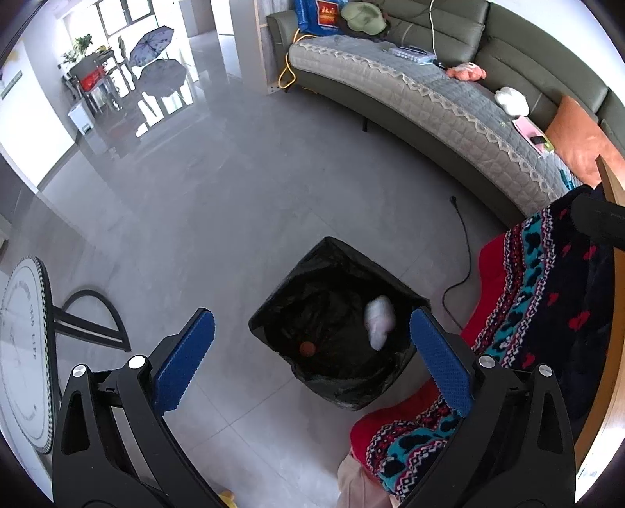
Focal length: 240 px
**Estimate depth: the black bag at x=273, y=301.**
0.564 meters

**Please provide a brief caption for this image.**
Gripper above a bin in a living room

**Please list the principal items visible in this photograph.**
Sofa, cushion, umbrella, lined bin, patterned fabric, gripper jaws

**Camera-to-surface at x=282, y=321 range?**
0.644 meters

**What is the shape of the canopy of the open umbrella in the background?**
The canopy is dome-shaped.

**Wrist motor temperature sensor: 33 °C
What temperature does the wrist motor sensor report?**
33 °C

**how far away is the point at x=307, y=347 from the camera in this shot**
0.678 meters

